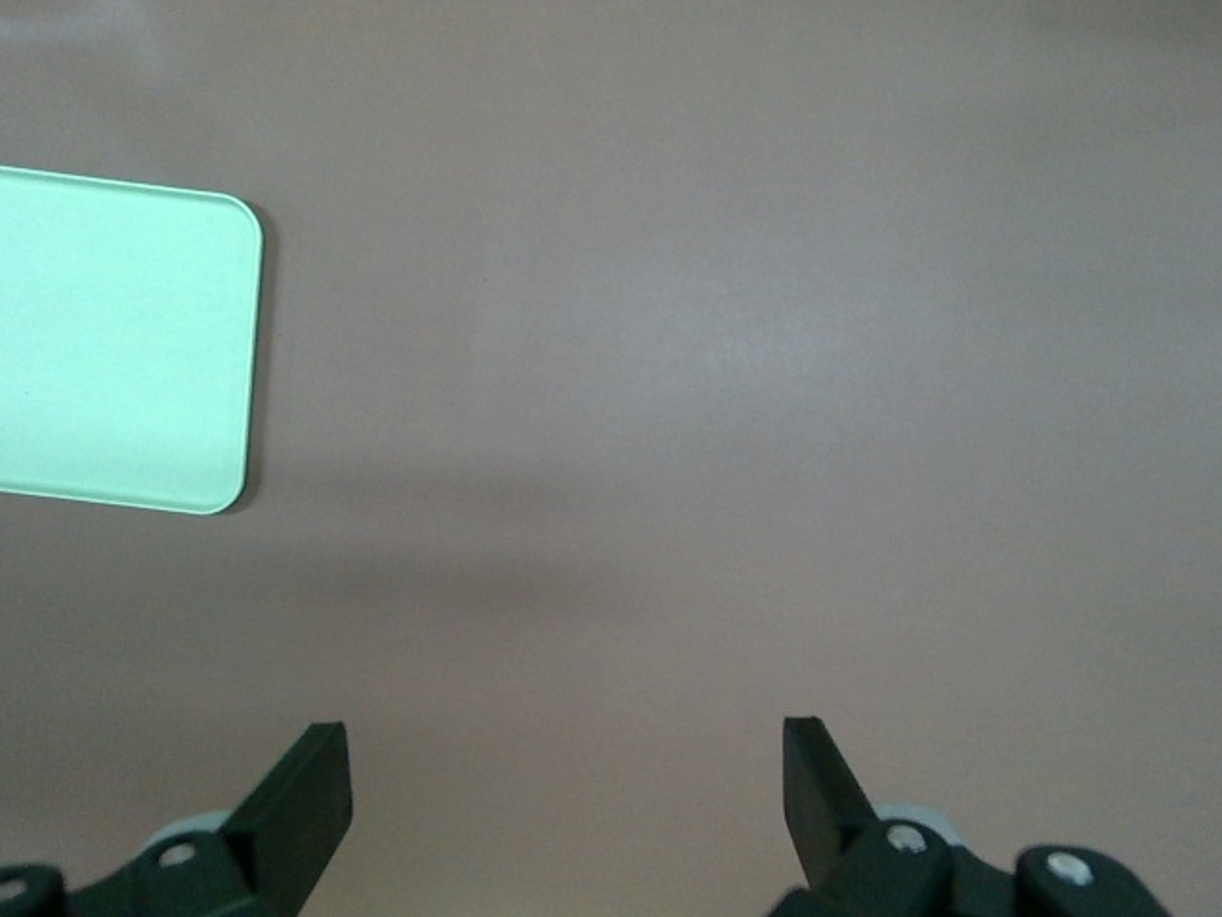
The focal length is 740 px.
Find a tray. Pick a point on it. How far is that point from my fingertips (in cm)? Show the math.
Where the fingertips would meet: pixel (567, 730), depth ≈ 16.4 cm
Tray: pixel (128, 281), depth ≈ 61.4 cm
Ahead = object depth − fingertip depth = 61.4 − 16.4 = 45.0 cm
Right of the fingertips ≈ -39.8 cm
Down from the fingertips ≈ -21.1 cm
Total distance = √(ahead² + right² + down²) = √(45.0² + (-39.8)² + (-21.1)²) = 63.7 cm
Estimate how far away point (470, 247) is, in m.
0.612
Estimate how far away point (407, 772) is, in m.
0.657
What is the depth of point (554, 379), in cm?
62.3
